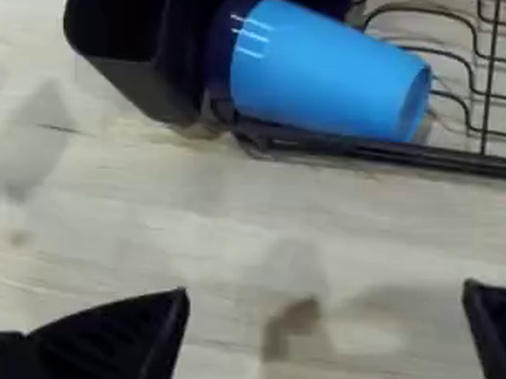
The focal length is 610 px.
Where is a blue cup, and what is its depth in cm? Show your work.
Position in the image: (313, 77)
Edge pixels: (209, 41), (426, 103)
Apparent size = √((426 - 209)² + (103 - 41)²) = 226 px
Physical size ≈ 13.2 cm
Depth = focal length · physical size / apparent size = 610 · 13.2 / 226 = 35.6 cm
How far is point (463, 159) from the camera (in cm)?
35.9
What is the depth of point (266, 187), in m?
0.438
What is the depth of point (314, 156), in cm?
44.1
